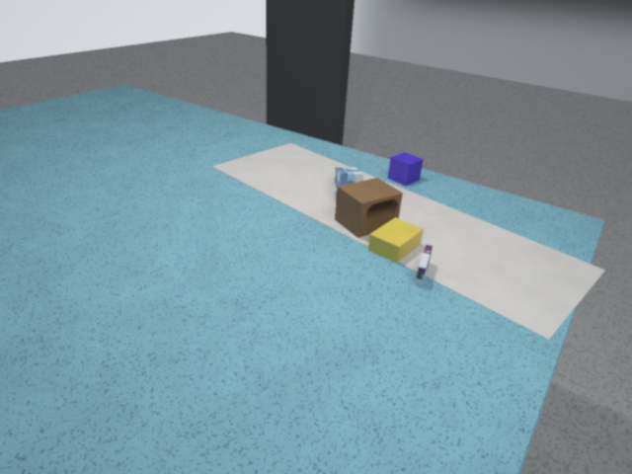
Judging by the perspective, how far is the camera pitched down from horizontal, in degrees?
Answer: about 31 deg
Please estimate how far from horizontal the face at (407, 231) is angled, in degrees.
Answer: about 0 deg
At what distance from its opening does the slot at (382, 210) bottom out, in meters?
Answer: about 0.029 metres
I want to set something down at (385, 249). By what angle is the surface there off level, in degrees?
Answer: about 90 deg
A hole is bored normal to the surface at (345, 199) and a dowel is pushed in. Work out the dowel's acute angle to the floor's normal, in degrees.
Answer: about 89 deg
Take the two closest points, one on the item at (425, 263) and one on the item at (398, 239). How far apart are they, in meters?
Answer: about 0.025 metres
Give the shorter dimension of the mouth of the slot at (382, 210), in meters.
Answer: about 0.031 metres
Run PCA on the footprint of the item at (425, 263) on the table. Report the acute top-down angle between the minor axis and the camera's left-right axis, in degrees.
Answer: about 19 deg
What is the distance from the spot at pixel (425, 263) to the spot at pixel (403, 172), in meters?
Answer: about 0.321 metres
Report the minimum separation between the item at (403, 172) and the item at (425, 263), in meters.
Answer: about 0.263 metres
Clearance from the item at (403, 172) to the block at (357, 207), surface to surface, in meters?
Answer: about 0.129 metres
